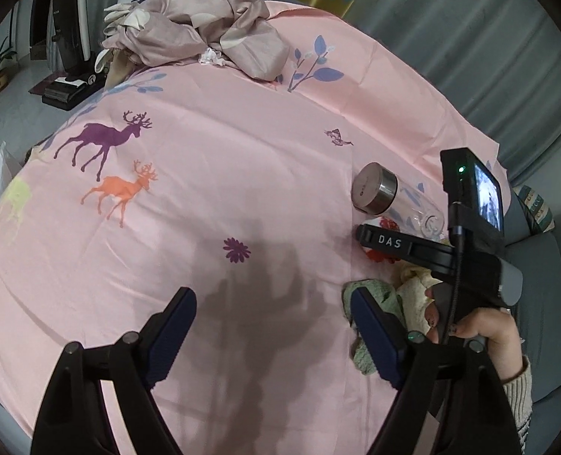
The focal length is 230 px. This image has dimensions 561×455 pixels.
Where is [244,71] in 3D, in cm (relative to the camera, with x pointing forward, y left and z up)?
(35.4, 6.6, 29.1)

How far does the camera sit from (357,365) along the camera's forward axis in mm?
184

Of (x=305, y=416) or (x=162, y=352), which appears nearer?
(x=162, y=352)

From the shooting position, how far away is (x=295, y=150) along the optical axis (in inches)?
11.90

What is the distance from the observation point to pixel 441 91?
701 millimetres

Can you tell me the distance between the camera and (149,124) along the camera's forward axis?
0.719ft

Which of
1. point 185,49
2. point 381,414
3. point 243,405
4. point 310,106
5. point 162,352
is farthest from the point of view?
point 310,106

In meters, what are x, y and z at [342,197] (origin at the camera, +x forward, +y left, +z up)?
(0.294, -0.081, 0.039)

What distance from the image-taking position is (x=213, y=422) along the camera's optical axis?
116mm

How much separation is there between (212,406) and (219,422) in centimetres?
1.5

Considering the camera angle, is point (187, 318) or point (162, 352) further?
point (187, 318)

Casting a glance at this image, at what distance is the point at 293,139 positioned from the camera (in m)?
0.31

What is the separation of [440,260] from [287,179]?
0.624 feet

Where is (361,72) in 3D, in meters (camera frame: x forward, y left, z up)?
(0.400, -0.179, 0.340)

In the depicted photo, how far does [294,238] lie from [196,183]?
11.1cm

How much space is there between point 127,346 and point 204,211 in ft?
0.50

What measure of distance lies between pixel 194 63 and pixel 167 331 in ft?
1.43

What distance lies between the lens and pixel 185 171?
0.698 ft

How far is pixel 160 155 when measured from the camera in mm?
208

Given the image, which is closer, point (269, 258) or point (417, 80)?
point (269, 258)

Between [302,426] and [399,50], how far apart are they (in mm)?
1096

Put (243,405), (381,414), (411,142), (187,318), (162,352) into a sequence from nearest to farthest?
(162,352) < (187,318) < (243,405) < (381,414) < (411,142)

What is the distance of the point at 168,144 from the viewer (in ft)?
0.72
